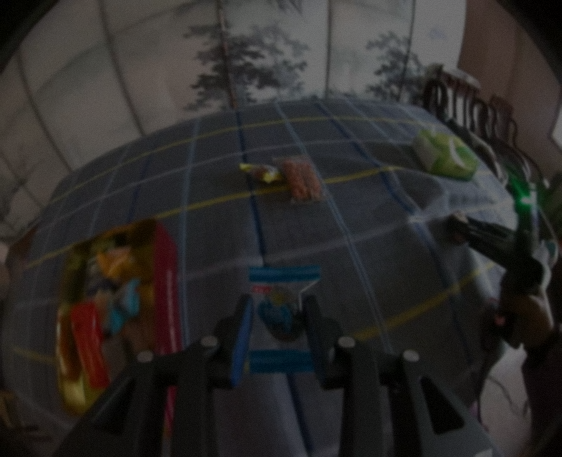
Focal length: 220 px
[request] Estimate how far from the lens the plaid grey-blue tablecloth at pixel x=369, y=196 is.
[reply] 12 inches
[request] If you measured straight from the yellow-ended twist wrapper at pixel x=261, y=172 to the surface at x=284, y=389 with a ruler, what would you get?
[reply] 11 inches
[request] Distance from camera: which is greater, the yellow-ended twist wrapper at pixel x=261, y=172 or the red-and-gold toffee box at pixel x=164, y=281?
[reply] the yellow-ended twist wrapper
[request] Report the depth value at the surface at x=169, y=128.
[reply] 18 inches
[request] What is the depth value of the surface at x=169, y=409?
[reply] 5 inches
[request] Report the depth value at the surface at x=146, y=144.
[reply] 17 inches
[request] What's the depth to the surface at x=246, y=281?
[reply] 9 inches
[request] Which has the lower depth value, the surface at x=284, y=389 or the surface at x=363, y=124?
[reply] the surface at x=284, y=389
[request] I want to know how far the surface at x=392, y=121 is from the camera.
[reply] 17 inches
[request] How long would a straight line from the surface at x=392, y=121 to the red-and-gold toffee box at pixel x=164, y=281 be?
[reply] 24 inches
